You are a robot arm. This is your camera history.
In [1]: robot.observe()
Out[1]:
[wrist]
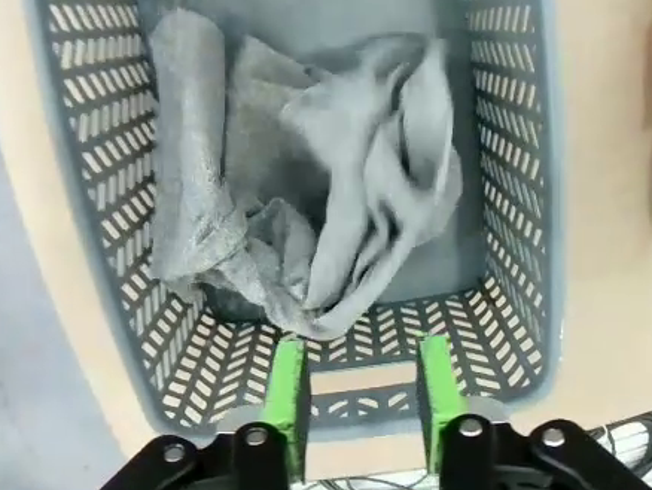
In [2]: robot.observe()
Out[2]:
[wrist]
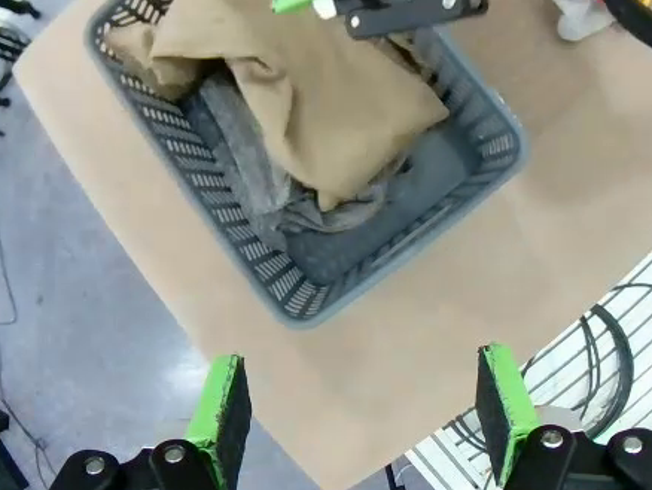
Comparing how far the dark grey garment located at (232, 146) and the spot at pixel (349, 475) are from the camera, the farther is the spot at pixel (349, 475).
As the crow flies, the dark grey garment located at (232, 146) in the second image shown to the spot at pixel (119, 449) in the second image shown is 1.453 metres.
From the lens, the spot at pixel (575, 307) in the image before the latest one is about 0.386 metres away.
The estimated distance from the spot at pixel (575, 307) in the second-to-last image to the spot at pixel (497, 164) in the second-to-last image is 0.159 metres.
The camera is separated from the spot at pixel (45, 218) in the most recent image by 1.486 metres.
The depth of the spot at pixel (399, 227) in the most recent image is 0.490 metres.
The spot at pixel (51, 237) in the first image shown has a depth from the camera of 0.372 metres.
